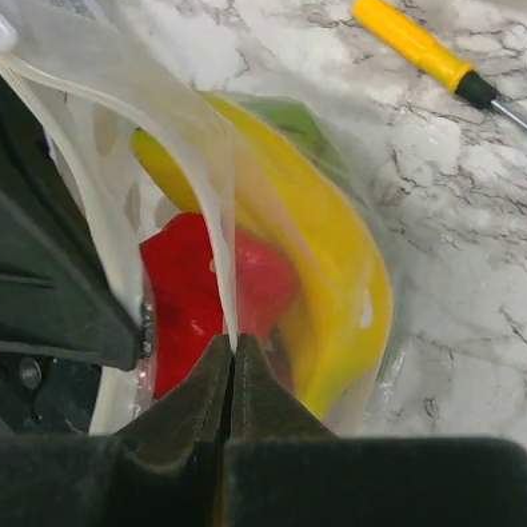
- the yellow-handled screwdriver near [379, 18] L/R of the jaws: right
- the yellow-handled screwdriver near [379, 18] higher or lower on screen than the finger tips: higher
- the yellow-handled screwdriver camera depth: 29.7 cm
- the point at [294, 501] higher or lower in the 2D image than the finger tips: lower
